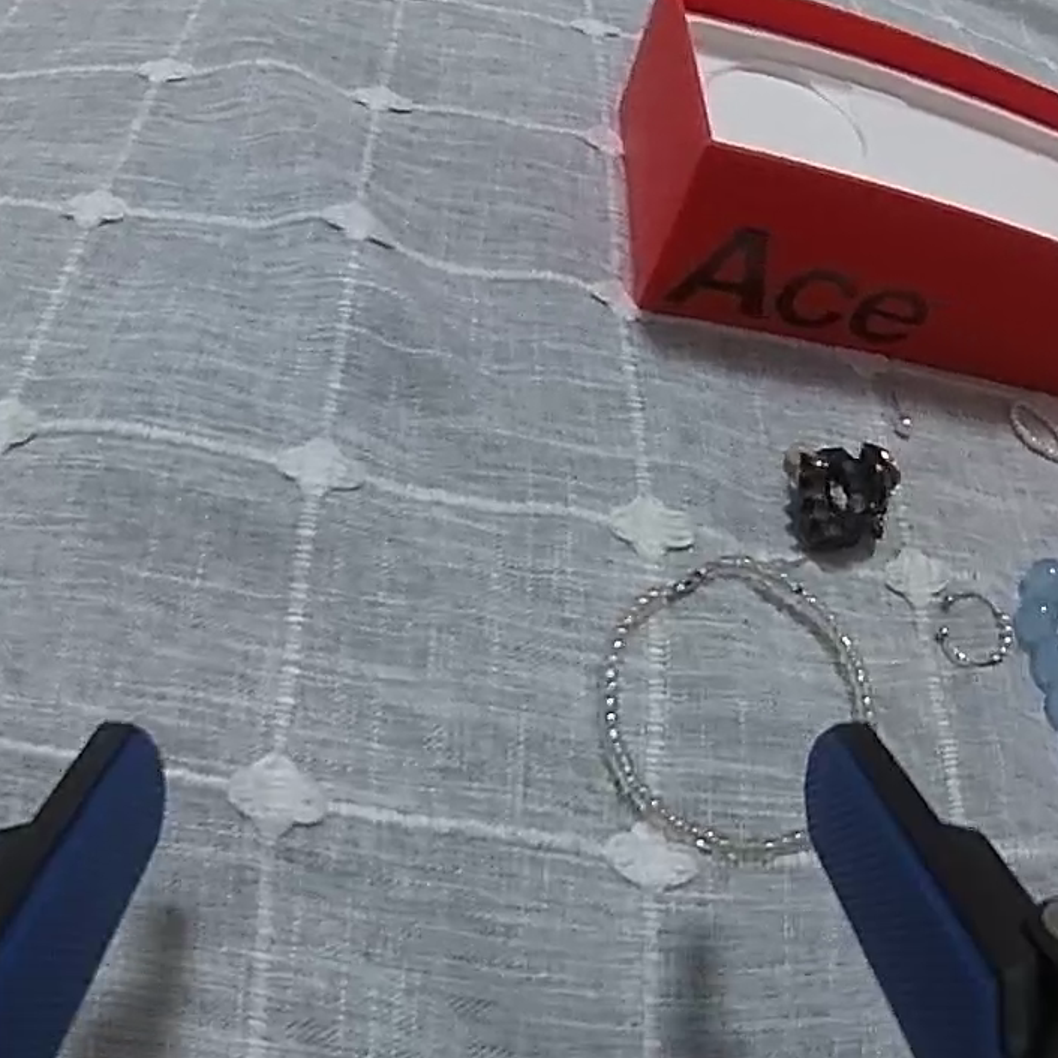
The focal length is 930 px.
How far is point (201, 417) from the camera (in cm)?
19.2
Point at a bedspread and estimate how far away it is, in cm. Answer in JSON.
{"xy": [5, 255], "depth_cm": 20.9}
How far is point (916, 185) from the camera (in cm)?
23.4
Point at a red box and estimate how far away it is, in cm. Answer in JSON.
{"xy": [762, 236], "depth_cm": 21.0}
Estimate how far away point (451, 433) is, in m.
0.20
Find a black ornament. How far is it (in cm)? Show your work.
Position in the image: (836, 492)
Edge pixels: (841, 448), (847, 549)
Apparent span = sqrt((847 - 841)^2 + (549 - 448)^2) = 101 px
Real span: about 2.3 cm
Distance = focal length * real span / apparent span = 930 * 2.3 / 101 = 21.2 cm
